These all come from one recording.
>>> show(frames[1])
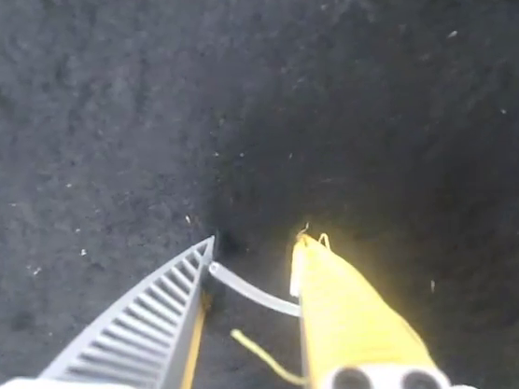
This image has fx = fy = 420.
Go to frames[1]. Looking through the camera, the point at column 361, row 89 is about 11.8 cm away.
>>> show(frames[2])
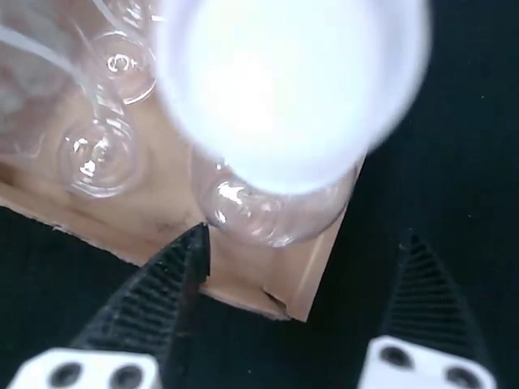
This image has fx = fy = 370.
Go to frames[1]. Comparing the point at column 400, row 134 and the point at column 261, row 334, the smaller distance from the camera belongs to the point at column 400, row 134.
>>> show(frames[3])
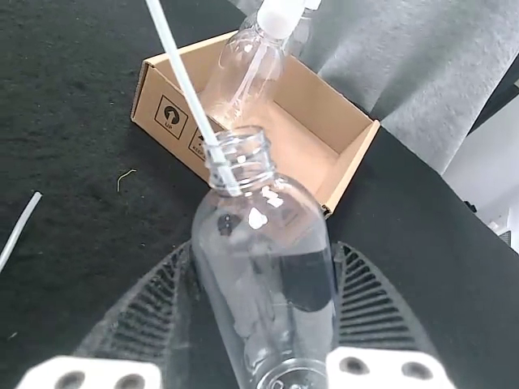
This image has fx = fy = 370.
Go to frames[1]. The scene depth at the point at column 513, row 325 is 14.4 cm.
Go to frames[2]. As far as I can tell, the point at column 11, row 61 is 15.9 cm from the camera.
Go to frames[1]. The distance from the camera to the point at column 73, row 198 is 12.7 cm.
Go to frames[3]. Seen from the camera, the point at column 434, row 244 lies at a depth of 34.5 cm.
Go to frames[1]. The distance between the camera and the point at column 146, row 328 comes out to 9.4 cm.
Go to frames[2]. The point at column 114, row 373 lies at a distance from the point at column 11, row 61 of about 15.0 cm.
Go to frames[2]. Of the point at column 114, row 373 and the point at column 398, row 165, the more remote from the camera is the point at column 398, row 165.
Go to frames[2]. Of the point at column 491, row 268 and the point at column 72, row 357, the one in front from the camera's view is the point at column 72, row 357.
